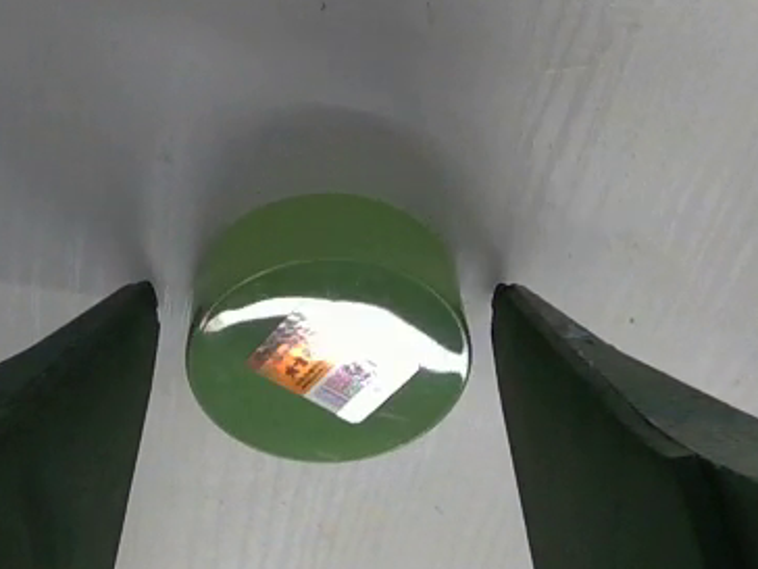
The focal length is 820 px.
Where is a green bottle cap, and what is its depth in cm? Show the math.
Position in the image: (330, 340)
Edges: (192, 327), (465, 327)
Size in the image = 465 - 192 = 273 px
Physical size ≈ 4.5 cm
Depth = focal length * physical size / size in the image = 820 * 4.5 / 273 = 13.5 cm
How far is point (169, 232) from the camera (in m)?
0.146
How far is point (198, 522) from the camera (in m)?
0.190
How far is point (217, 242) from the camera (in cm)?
14.6
